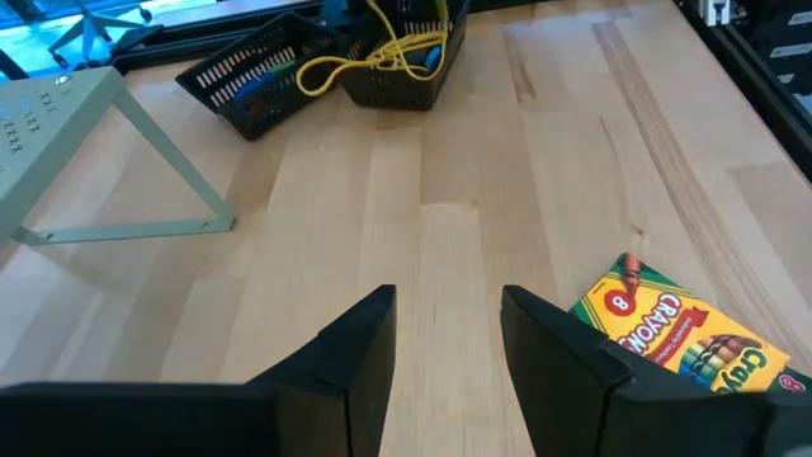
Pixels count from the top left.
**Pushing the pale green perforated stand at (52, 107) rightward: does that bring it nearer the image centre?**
Yes.

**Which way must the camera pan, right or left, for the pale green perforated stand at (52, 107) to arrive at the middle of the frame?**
Left.

